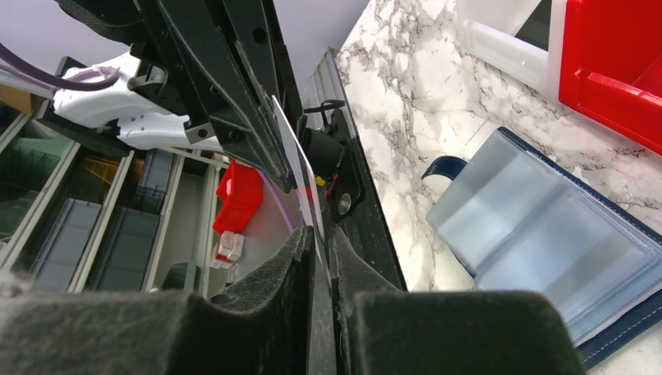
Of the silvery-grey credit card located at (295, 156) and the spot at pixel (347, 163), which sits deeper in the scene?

spot at pixel (347, 163)

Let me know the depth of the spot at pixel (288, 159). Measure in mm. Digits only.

162

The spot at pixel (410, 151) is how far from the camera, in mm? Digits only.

379

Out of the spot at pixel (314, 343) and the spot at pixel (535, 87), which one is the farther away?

spot at pixel (314, 343)

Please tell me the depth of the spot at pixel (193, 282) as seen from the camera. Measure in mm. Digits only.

1985

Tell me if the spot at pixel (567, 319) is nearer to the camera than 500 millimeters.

Yes

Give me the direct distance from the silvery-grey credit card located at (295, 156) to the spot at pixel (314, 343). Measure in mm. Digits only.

362

